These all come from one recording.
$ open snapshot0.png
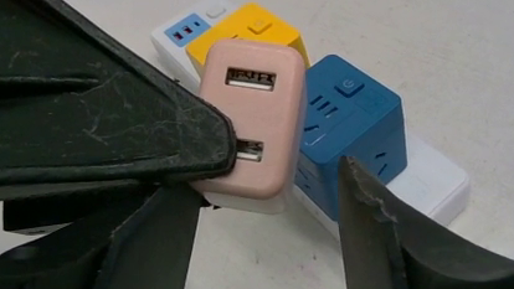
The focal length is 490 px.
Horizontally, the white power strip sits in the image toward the right.
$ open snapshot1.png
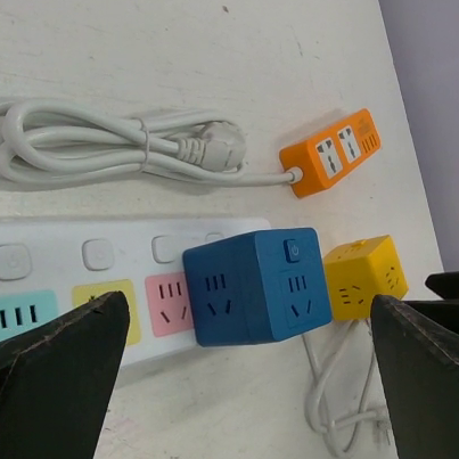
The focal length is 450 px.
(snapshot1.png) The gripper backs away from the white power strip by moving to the right.
